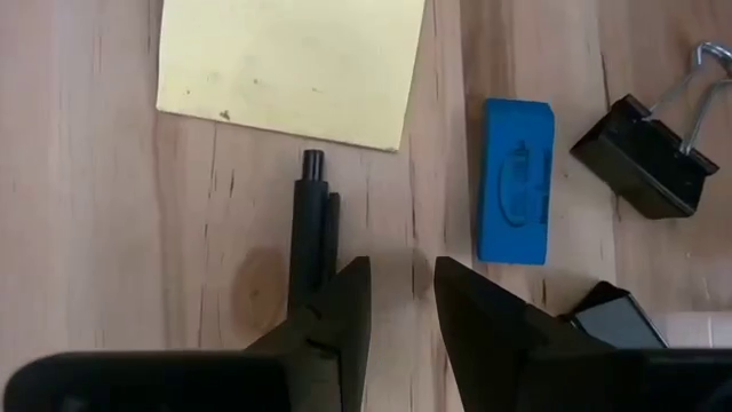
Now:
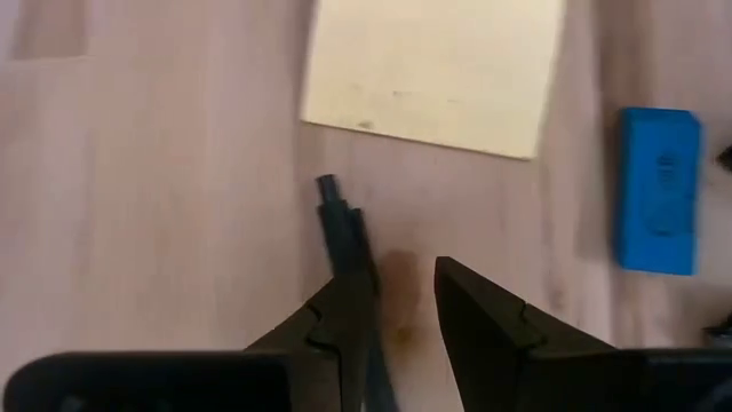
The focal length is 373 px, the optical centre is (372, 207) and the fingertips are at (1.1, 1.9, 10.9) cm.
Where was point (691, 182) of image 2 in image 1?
[546, 174]
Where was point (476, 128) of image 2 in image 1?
[340, 119]
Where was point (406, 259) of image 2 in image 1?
[269, 257]
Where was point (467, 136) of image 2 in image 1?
[331, 127]
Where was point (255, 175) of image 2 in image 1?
[110, 168]
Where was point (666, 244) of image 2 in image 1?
[521, 235]
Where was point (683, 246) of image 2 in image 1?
[536, 237]
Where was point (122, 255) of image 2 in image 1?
out of view
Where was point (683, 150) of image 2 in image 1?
[538, 142]
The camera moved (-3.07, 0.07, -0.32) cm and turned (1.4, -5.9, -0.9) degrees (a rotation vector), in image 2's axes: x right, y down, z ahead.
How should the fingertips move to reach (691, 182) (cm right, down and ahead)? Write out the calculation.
Same point in image 1: (546, 174)
Lens distortion: small
Without the rotation = (546, 174) rotated by (-1.4, 5.9, 0.9) degrees = (595, 185)
Disparity in x = 595 - 691 = -96 px
Pixels from centre = 595 - 372 = 223 px
Depth = (focal length × move right - pixels from centre × move ahead) / disparity = (373 × (-3.07) - 223 × (-0.32)) / (-96) = (-1145.11 - (-71.36)) / (-96) = -1073.75 / (-96) = 11.2 cm
Right of the camera = (x - centre x) × depth / focal length = (691 - 372) × 11.2 / 373 = 9.6 cm
Down from the camera = (y - centre y) × depth / focal length = (182 - 207) × 11.2 / 373 = -0.8 cm
Offset = (right, down, depth) - fingertips = (9.6, -0.8, 11.2) - (1.1, 1.9, 10.9) = (8.5, -2.7, 0.3) cm
If I closed now, would that point be between the fingertips? no
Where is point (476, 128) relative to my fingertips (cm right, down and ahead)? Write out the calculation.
Same point in image 1: (340, 119)
Lens distortion: small
Without the rotation = (340, 119) rotated by (-1.4, 5.9, 0.9) degrees = (380, 129)
Disparity in x = 380 - 476 = -96 px
Pixels from centre = 380 - 372 = 8 px
Depth = (focal length × move right - pixels from centre × move ahead) / disparity = (373 × (-3.07) - 8 × (-0.32)) / (-96) = (-1145.11 - (-2.56)) / (-96) = -1142.55 / (-96) = 11.9 cm
Right of the camera = (x - centre x) × depth / focal length = (476 - 372) × 11.9 / 373 = 3.3 cm
Down from the camera = (y - centre y) × depth / focal length = (128 - 207) × 11.9 / 373 = -2.5 cm
Offset = (right, down, depth) - fingertips = (3.3, -2.5, 11.9) - (1.1, 1.9, 10.9) = (2.2, -4.4, 1.0) cm
If I closed now, would that point be between the fingertips? no
